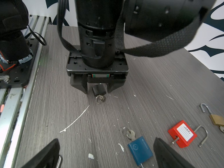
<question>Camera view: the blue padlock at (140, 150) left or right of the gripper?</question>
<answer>right</answer>
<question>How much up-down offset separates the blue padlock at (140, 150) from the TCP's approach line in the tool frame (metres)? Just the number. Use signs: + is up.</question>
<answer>-0.096</answer>
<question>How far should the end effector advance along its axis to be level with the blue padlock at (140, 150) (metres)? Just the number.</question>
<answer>0.053</answer>
